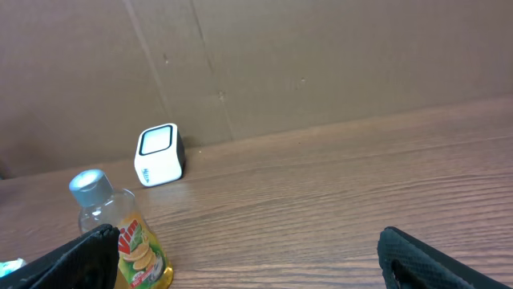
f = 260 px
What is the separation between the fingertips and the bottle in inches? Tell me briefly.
The bottle lies roughly 8.6 inches from the fingertips.
